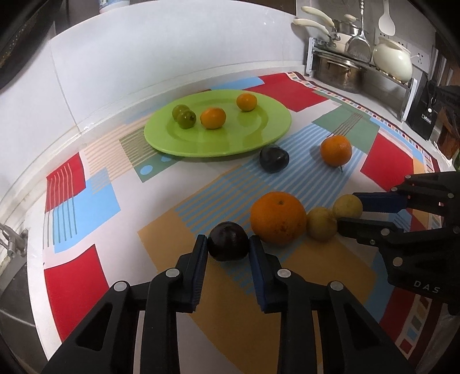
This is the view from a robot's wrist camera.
(1) Suppose the dark plum doesn't move. Would the green plate at pixel (259, 135) have to travel farther from the camera or closer to the camera to reach it?
Solution: Closer.
(2) What camera-frame translation would place the tangerine at pixel (335, 150) exactly where the dark plum at pixel (228, 242) is (left/right, up/down, forward/back)? Use m.
Solution: Left 0.119 m, down 0.078 m and back 0.059 m.
(3) Relative position in the image: is the colourful cloth at pixel (95, 276) right or left of the green plate at pixel (259, 135)?
Solution: Left.
(4) In comparison to the green plate at pixel (259, 135), how is the colourful cloth at pixel (95, 276) placed relative to the camera: closer or farther?
Solution: Closer.
(5) To drag the tangerine across to the colourful cloth at pixel (95, 276), does it go up or down in the image?
Solution: Down.
(6) Please say whether the dark plum is narrow enough for gripper fingers that open to 0.039 m.
Solution: Yes.
(7) To reach the green plate at pixel (259, 135), which vertical direction in the picture must the colourful cloth at pixel (95, 276) travel?
Solution: Up.
